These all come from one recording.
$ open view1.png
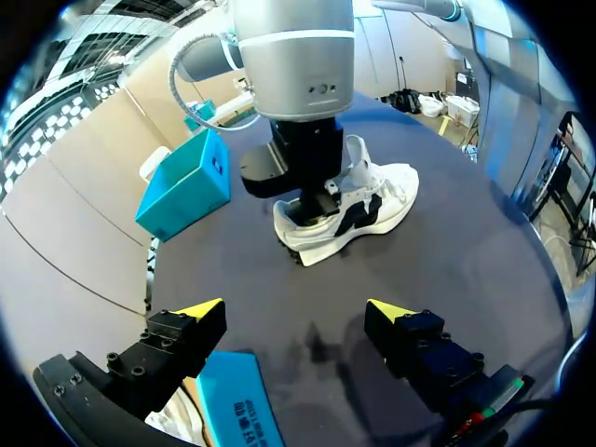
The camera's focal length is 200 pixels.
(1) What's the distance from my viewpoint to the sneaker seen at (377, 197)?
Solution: Relative to the camera, the sneaker seen at (377, 197) sits at a depth of 29.7 cm.
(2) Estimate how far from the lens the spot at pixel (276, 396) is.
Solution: The spot at pixel (276, 396) appears at a camera distance of 23.2 cm.
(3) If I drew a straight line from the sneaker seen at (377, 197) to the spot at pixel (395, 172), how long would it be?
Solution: Taking depth into account, the sneaker seen at (377, 197) and the spot at pixel (395, 172) are 6.6 cm apart.
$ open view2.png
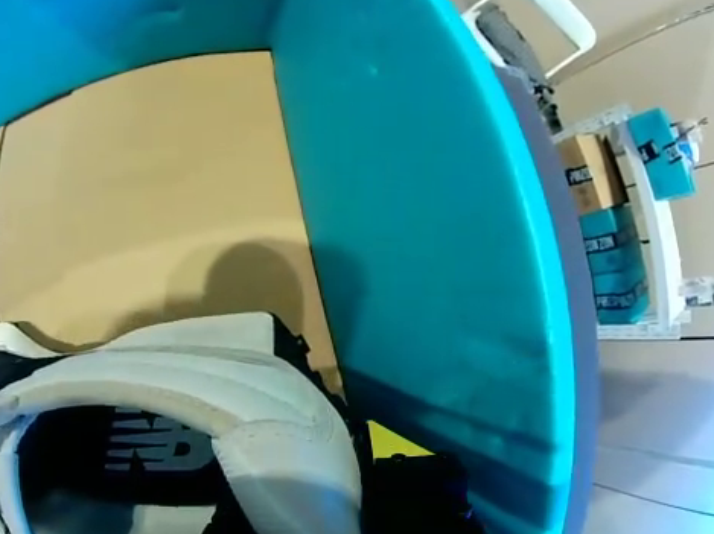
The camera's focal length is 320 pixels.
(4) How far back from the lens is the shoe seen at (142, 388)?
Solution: The picture puts the shoe seen at (142, 388) at a depth of 6.3 cm.
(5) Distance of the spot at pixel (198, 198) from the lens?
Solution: The camera sees the spot at pixel (198, 198) at a depth of 15.8 cm.
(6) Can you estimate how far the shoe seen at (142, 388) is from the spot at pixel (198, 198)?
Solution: The straight-line distance between the spot at pixel (198, 198) and the shoe seen at (142, 388) is 12.2 cm.
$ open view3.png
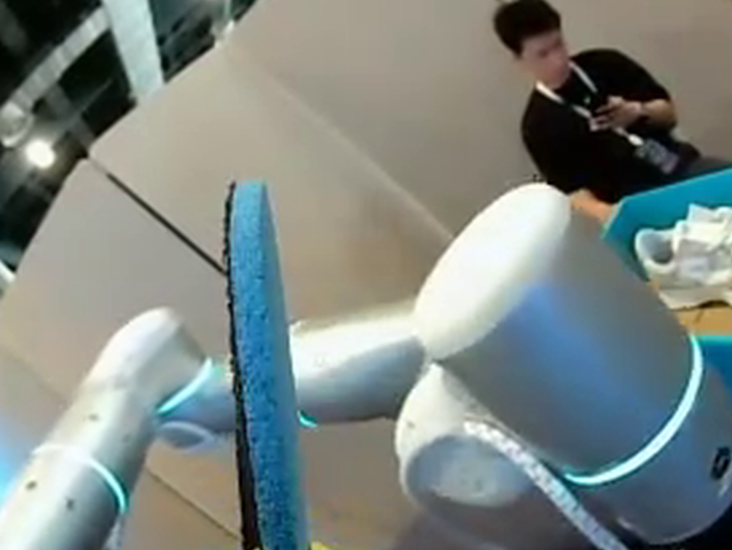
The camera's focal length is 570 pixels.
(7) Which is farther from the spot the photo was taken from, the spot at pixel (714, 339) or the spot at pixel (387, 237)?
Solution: Of the spot at pixel (714, 339) and the spot at pixel (387, 237), the one sitting further away is the spot at pixel (387, 237).
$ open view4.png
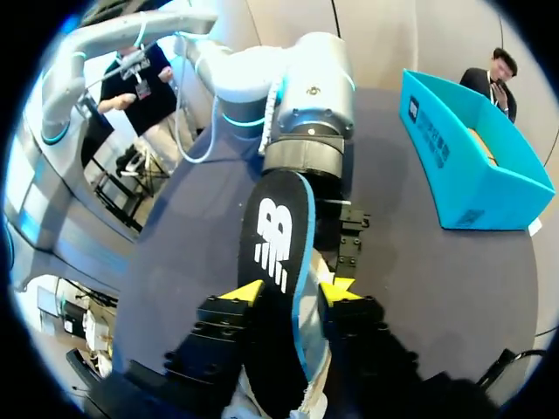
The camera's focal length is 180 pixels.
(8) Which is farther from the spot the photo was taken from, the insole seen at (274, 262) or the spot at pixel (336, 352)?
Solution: Of the insole seen at (274, 262) and the spot at pixel (336, 352), the one with the larger depth is the insole seen at (274, 262).
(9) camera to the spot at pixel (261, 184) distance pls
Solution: The spot at pixel (261, 184) lies at roughly 13.7 cm from the camera.
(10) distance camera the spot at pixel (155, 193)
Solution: From where the picture was taken, the spot at pixel (155, 193) is about 180.2 cm away.
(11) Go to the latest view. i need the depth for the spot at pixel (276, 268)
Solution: The camera sees the spot at pixel (276, 268) at a depth of 11.3 cm.
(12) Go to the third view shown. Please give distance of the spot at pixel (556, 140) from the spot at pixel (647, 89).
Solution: Between the spot at pixel (556, 140) and the spot at pixel (647, 89), the distance is 36.4 cm.
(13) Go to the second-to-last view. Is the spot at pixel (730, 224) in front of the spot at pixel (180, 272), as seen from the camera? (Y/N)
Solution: Y
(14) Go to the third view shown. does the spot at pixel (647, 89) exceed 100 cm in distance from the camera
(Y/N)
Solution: Y
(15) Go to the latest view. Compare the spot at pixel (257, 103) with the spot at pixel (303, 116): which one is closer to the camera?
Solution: Out of the spot at pixel (257, 103) and the spot at pixel (303, 116), closest to the camera is the spot at pixel (303, 116).
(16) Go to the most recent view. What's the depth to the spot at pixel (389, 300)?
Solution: The distance between the lens and the spot at pixel (389, 300) is 19.1 cm.
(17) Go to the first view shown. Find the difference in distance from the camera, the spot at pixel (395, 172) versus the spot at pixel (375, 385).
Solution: The distance from the camera to the spot at pixel (395, 172) exceeds that to the spot at pixel (375, 385) by 10.6 cm.
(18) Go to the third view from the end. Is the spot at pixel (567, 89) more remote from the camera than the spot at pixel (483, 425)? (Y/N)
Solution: Y
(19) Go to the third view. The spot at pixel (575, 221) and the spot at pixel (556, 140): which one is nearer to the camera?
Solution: In the depth comparison of the spot at pixel (575, 221) and the spot at pixel (556, 140), the closer one is the spot at pixel (575, 221).
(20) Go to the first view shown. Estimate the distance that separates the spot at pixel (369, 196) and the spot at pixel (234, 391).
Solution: Straight-line distance, the spot at pixel (369, 196) to the spot at pixel (234, 391): 34.5 cm.
